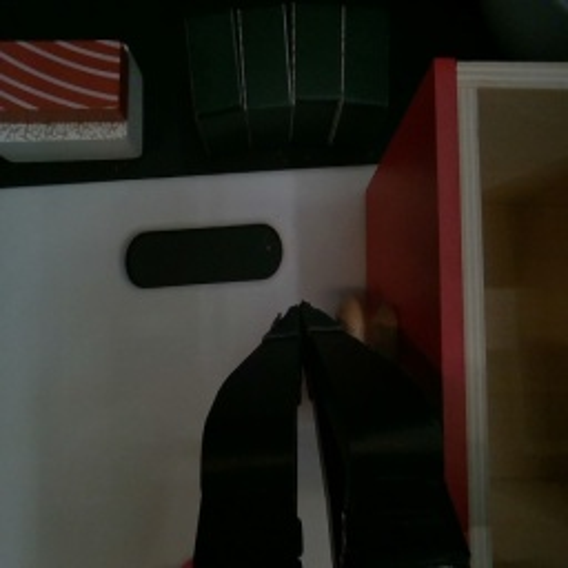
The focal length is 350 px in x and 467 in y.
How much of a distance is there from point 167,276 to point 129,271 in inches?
0.84

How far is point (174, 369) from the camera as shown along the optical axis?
0.19 metres

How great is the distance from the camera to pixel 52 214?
19.7 cm

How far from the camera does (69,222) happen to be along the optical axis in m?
0.20

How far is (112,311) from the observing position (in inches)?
7.66

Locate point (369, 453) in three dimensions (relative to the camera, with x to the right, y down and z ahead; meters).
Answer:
(0.018, 0.026, 0.070)

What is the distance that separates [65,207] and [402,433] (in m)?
0.20

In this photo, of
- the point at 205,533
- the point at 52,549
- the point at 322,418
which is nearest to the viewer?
the point at 205,533

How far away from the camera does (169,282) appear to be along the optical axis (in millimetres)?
197

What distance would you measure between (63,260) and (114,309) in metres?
0.04

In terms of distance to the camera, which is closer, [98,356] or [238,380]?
[238,380]

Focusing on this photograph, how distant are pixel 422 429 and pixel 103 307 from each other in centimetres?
18.0

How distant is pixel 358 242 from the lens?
0.20 metres

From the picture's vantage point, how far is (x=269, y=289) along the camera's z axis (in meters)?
0.20

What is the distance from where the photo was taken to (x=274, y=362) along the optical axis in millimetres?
97

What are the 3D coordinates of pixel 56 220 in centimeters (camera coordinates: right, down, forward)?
(-12.9, -2.7, 19.6)

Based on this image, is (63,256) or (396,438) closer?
(396,438)

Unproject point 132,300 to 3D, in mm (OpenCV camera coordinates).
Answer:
(-85, 7, 196)

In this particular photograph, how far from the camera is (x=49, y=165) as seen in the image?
19.9 cm

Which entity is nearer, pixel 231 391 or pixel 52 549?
pixel 231 391

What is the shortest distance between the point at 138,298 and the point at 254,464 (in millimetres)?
148

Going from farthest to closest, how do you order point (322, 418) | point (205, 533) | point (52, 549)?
point (52, 549), point (322, 418), point (205, 533)
